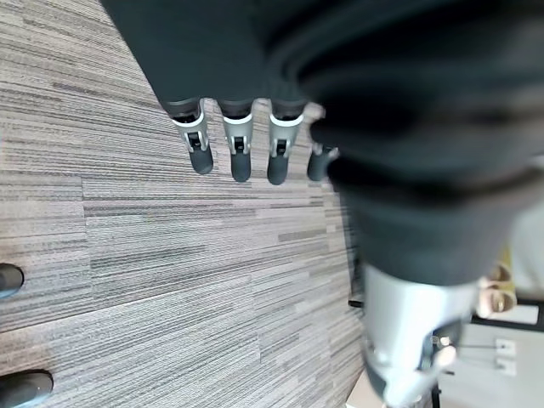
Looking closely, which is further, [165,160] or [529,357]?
[529,357]

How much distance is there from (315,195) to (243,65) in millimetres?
1054

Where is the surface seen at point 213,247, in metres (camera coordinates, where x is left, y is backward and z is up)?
(0.182, -0.754, -0.080)

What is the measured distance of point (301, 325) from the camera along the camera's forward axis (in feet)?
3.198

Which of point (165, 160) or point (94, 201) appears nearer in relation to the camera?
point (94, 201)

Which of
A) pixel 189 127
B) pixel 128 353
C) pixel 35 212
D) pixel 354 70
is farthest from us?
pixel 128 353

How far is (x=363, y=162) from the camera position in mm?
64

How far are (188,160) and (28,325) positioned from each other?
18.82 inches

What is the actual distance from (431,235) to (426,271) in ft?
0.044

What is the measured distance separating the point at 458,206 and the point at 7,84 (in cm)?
72.4

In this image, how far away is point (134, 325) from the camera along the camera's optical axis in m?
0.596

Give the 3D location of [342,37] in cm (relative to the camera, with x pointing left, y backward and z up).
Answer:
(-1.2, -4.8, 3.3)

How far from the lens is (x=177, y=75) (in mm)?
74

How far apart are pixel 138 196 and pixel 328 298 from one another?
0.815 meters

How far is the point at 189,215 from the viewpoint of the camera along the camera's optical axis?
711 millimetres

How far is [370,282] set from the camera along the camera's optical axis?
0.311ft

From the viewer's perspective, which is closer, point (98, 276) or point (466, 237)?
point (466, 237)

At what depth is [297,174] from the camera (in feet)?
3.388

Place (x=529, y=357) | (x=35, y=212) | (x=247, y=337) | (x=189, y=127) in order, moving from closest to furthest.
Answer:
(x=189, y=127) < (x=35, y=212) < (x=247, y=337) < (x=529, y=357)

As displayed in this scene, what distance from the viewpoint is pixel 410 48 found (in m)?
0.044

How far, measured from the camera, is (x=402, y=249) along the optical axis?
7.6 centimetres

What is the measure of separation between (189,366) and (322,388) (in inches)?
23.33

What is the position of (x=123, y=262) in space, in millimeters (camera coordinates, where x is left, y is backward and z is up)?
(342, -591, -95)
